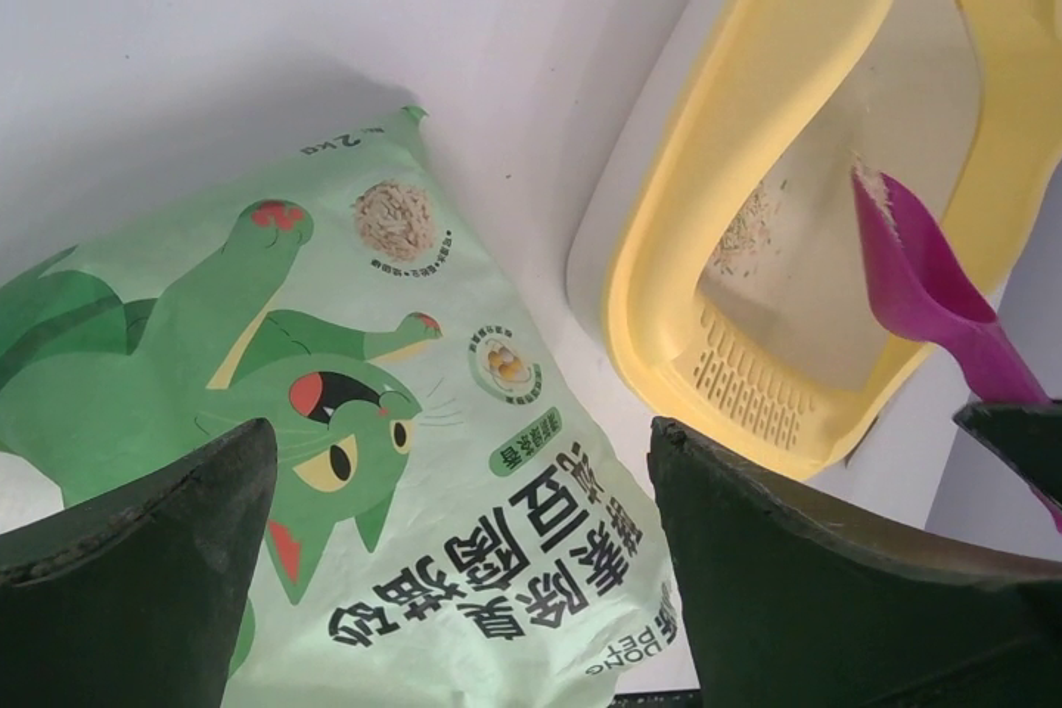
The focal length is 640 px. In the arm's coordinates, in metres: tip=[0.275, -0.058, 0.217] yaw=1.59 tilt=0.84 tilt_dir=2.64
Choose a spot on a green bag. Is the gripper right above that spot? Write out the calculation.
Green bag: pixel (301, 303)
Spot straight below the gripper: (329, 362)
Offset right in the picture ~ -0.006 m
Offset up in the picture ~ 0.021 m
Picture right, in the arm's axes = (cos(yaw), sin(yaw)) = (cos(1.59), sin(1.59)) = (-0.019, 1.000)
Picture up, in the arm's axes = (-sin(yaw), cos(yaw)) = (-1.000, -0.019)
Move = offset right * picture right + offset up * picture up = -0.006 * (-0.019, 1.000) + 0.021 * (-1.000, -0.019) = (-0.021, -0.006) m
New position = tip + move = (0.275, -0.058) + (-0.021, -0.006) = (0.254, -0.064) m
Length of the move = sqrt((-0.021)**2 + (-0.006)**2) = 0.022 m
Lined up (within 0.02 m)? 0.022 >= 0.02, so no
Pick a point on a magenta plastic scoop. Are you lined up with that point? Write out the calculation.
Magenta plastic scoop: pixel (931, 309)
Spot straight below the gripper: (329, 362)
Offset right in the picture ~ 0.323 m
Offset up in the picture ~ 0.008 m
Picture right, in the arm's axes = (cos(yaw), sin(yaw)) = (cos(1.59), sin(1.59)) = (-0.019, 1.000)
Picture up, in the arm's axes = (-sin(yaw), cos(yaw)) = (-1.000, -0.019)
Move = offset right * picture right + offset up * picture up = 0.323 * (-0.019, 1.000) + 0.008 * (-1.000, -0.019) = (-0.014, 0.323) m
New position = tip + move = (0.275, -0.058) + (-0.014, 0.323) = (0.261, 0.265) m
Length of the move = sqrt((-0.014)**2 + 0.323**2) = 0.323 m
Lined up (within 0.02 m)? 0.323 >= 0.02, so no
